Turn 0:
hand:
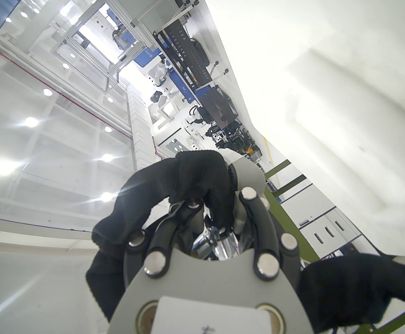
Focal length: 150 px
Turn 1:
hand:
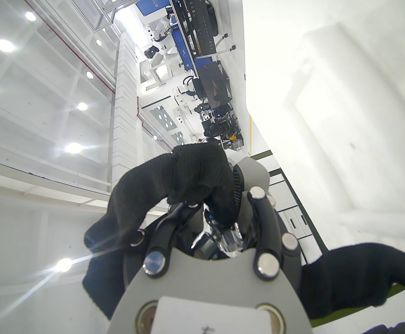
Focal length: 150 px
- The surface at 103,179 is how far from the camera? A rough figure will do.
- I'd say 3.6 m.
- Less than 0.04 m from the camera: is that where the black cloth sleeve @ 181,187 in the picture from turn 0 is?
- No
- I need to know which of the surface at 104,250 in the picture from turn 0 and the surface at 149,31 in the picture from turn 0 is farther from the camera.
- That would be the surface at 149,31 in the picture from turn 0.
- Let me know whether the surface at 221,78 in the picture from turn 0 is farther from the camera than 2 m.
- Yes
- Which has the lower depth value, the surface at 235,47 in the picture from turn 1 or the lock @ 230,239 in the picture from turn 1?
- The lock @ 230,239 in the picture from turn 1 is nearer.
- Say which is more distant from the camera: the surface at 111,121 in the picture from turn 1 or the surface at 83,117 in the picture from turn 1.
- It would be the surface at 111,121 in the picture from turn 1.
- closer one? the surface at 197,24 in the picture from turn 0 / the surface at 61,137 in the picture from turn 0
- Pretty sure it's the surface at 197,24 in the picture from turn 0.
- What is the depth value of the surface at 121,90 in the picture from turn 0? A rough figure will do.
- It's 5.4 m away.
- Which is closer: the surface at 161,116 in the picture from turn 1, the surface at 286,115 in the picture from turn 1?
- Should be the surface at 286,115 in the picture from turn 1.
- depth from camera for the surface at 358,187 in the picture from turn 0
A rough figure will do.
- About 0.2 m.
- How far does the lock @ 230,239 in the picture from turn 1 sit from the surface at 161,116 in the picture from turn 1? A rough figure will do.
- Just about 5.7 m.
